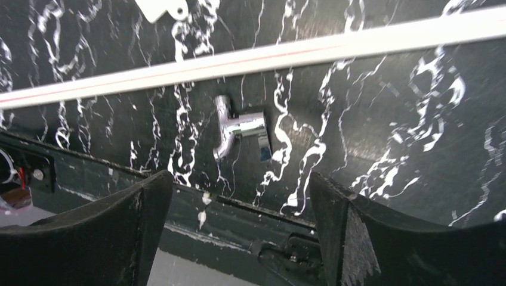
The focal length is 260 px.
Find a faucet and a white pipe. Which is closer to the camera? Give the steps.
Faucet: at (246, 125), depth ≈ 29.2 cm
White pipe: at (478, 25), depth ≈ 22.5 cm
Depths: 22.5 < 29.2
Closer: white pipe
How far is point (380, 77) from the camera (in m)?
0.272
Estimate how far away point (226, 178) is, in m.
0.353
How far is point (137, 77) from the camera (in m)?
0.320
